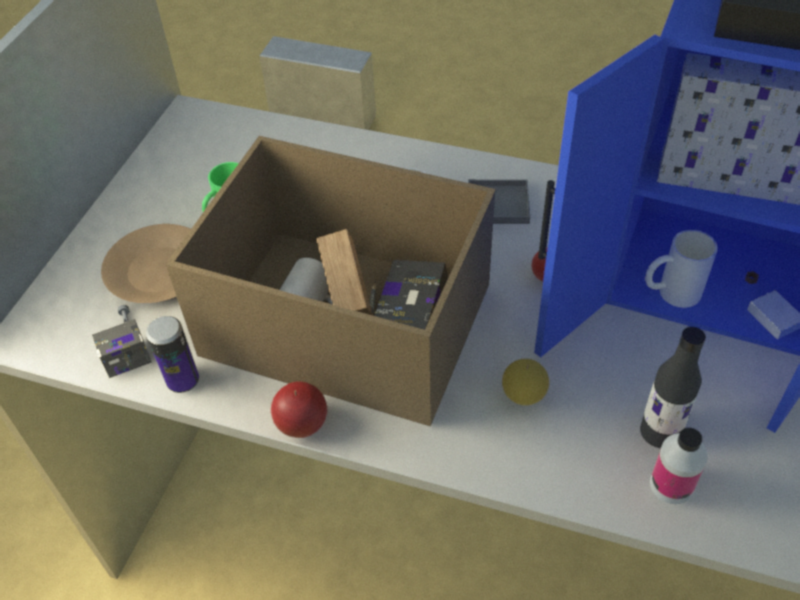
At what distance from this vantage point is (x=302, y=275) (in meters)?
1.454

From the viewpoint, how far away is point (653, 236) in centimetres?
158.0

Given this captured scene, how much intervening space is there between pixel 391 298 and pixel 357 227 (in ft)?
0.585

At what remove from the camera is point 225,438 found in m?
2.370

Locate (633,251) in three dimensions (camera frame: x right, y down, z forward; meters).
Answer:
(0.403, -0.084, 1.559)

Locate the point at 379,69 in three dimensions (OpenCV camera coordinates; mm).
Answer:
(-77, -865, 3390)

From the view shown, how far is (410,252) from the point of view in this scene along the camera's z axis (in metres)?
1.534

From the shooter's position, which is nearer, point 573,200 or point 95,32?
point 573,200

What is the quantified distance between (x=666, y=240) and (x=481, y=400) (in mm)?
465

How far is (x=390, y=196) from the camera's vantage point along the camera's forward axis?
57.09 inches

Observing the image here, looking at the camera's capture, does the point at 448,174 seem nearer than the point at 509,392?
No

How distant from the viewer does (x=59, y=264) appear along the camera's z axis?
160.1 centimetres

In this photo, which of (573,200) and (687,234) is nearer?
(573,200)

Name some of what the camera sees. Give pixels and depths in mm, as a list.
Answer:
- bottle [674,390]: 1214 mm
- box [121,348]: 1402 mm

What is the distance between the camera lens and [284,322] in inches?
50.82

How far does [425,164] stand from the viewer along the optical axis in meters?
1.739

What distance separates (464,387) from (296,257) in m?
0.398

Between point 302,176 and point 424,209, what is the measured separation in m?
0.214
